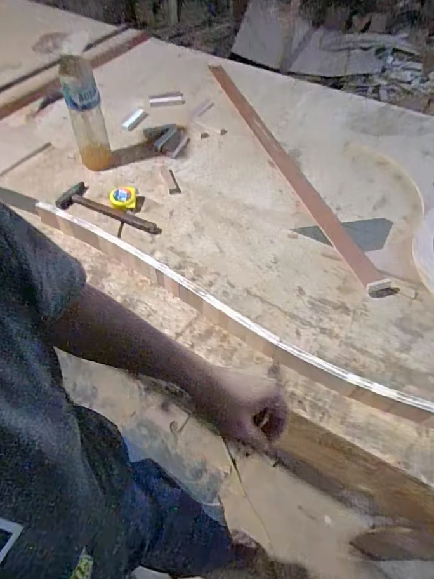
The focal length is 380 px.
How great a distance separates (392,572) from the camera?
122.0 cm

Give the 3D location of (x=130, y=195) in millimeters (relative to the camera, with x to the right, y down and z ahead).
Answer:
(-229, -248, 1014)

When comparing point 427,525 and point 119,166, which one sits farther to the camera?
point 119,166

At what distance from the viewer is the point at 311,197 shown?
3.563 ft

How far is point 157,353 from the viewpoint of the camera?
1.495ft

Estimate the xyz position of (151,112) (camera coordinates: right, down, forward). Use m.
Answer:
(-0.220, -0.591, 1.282)

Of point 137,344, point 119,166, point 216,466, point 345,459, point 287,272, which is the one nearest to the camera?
point 137,344

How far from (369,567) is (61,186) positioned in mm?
1503

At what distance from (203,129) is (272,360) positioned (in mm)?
835

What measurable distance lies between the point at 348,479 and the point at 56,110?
1.39 metres

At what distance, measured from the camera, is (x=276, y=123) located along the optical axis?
1373 millimetres

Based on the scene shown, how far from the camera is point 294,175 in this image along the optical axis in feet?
3.79

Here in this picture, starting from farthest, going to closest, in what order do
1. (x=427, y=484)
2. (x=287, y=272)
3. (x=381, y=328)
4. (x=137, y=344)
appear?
1. (x=287, y=272)
2. (x=381, y=328)
3. (x=427, y=484)
4. (x=137, y=344)

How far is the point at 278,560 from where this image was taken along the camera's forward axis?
1234mm

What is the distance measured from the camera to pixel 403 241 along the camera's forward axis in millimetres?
958

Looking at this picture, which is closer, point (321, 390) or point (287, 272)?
point (321, 390)

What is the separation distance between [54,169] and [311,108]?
0.90m

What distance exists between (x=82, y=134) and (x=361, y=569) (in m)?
1.55

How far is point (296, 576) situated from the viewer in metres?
1.22

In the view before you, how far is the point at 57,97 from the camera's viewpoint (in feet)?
4.22

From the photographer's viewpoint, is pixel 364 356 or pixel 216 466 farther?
pixel 216 466

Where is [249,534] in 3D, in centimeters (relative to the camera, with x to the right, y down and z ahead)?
(10.3, 78.8, 123.1)

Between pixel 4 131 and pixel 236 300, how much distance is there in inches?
37.22
